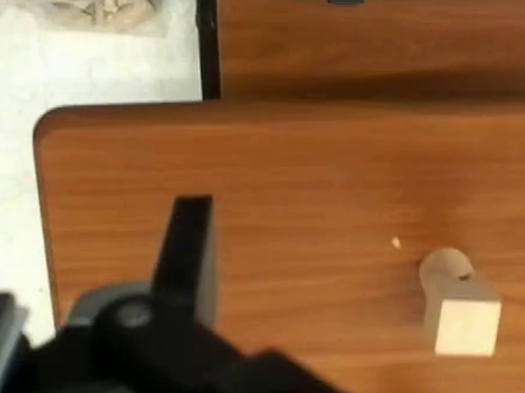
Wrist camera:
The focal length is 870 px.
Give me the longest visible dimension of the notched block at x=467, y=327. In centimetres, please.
Around 6.0 centimetres long.
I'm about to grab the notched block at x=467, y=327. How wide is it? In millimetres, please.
Maybe 40 millimetres.
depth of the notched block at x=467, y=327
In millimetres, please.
I'd estimate 448 millimetres.
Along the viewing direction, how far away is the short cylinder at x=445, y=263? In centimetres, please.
It's about 47.7 centimetres away.
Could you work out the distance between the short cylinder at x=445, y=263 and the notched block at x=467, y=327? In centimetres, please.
It's about 4.2 centimetres.
